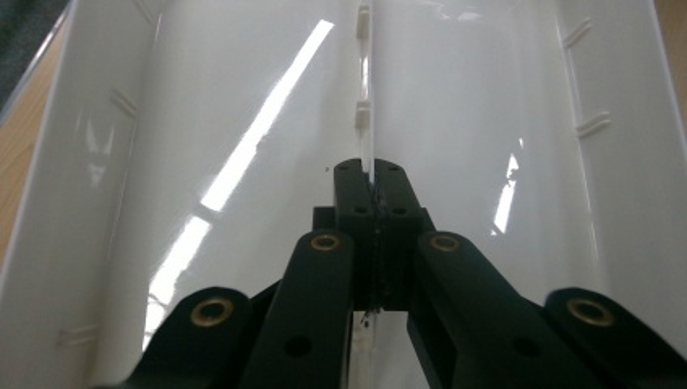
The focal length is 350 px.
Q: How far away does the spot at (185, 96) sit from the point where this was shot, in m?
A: Approximately 0.184 m.
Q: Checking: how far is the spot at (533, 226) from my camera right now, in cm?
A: Approximately 17.5 cm.
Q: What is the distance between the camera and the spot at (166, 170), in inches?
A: Approximately 6.9 in.
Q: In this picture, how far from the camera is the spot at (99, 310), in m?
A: Approximately 0.159 m.
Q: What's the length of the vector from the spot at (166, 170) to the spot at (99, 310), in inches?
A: Approximately 2.8 in.
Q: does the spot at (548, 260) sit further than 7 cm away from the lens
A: Yes.
